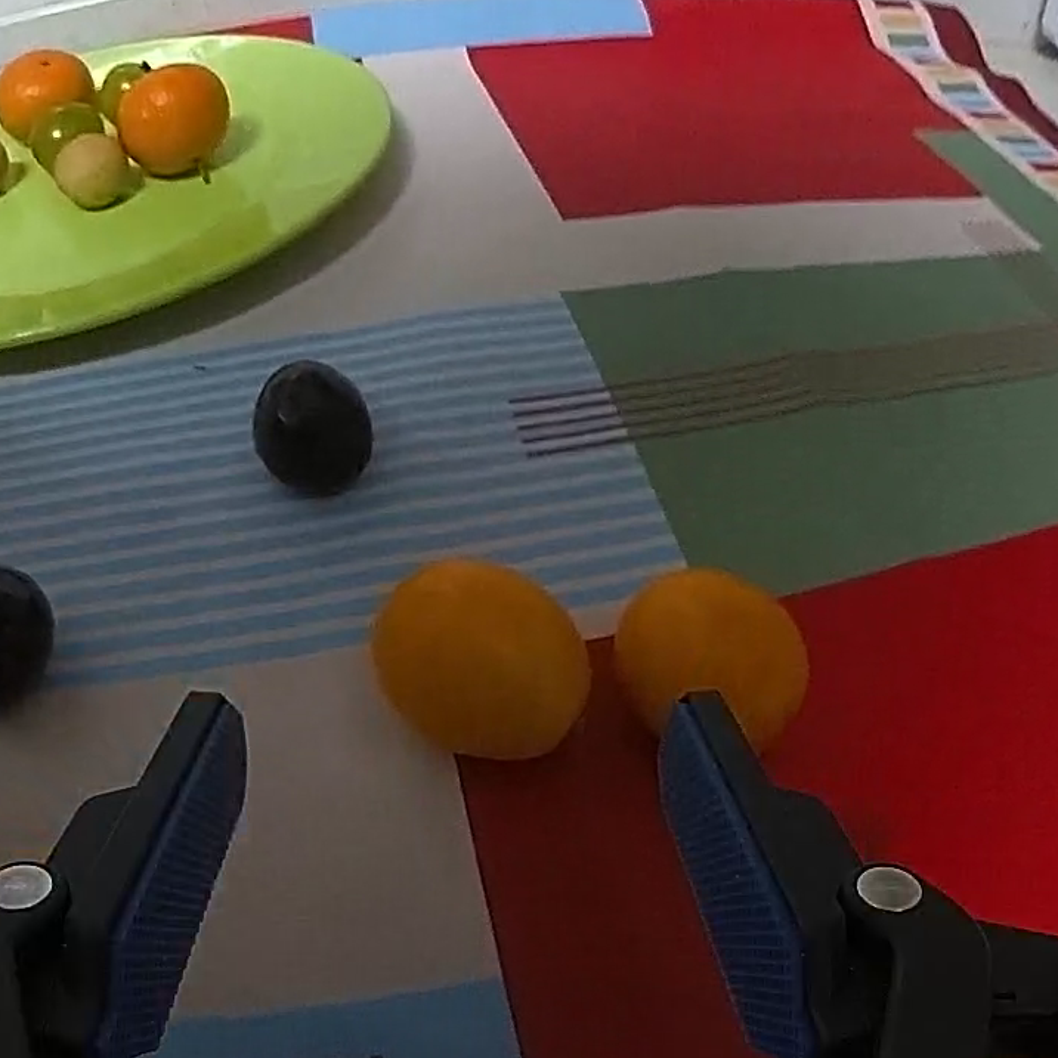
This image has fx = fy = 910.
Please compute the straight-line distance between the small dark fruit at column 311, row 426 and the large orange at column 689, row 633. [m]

Roughly 0.087 m.

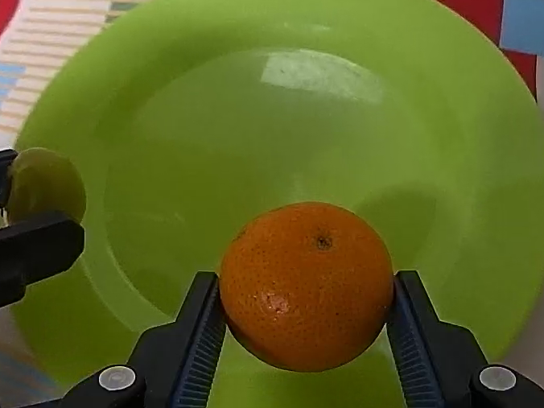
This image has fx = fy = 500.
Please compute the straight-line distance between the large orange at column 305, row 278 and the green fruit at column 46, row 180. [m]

Roughly 0.085 m.

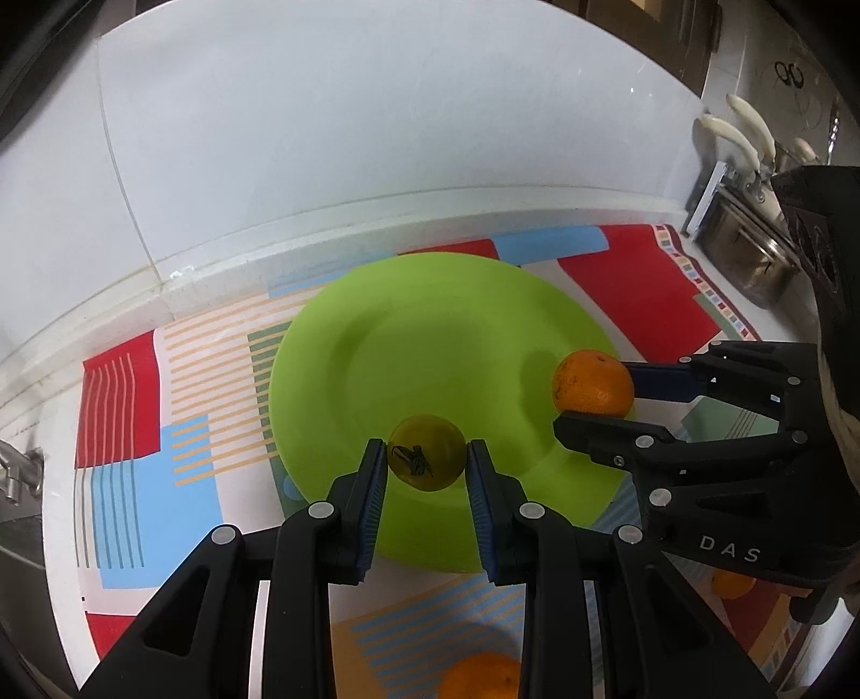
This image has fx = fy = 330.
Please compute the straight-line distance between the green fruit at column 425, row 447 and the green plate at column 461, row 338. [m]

Roughly 0.118 m.

